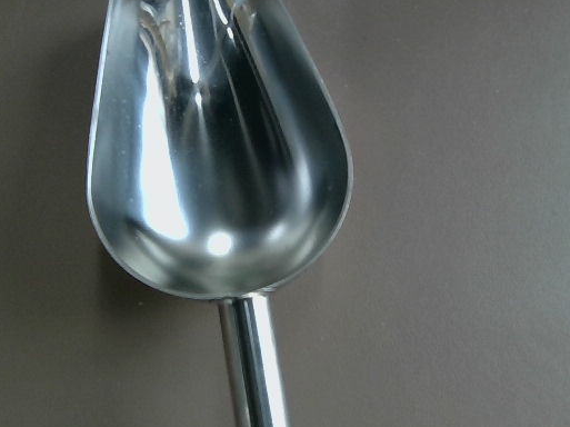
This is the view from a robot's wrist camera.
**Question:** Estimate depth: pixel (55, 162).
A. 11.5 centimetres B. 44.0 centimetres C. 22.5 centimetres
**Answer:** C

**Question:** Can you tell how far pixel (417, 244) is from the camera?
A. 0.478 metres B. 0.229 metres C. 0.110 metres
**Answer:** B

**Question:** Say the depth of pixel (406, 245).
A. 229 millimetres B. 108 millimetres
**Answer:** A

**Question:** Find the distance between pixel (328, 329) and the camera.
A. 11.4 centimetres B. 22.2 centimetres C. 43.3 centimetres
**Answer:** B

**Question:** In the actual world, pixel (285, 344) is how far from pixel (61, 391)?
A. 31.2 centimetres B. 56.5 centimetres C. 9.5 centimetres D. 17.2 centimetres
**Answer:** C

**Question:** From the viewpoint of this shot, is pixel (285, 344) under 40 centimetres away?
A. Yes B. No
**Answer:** A

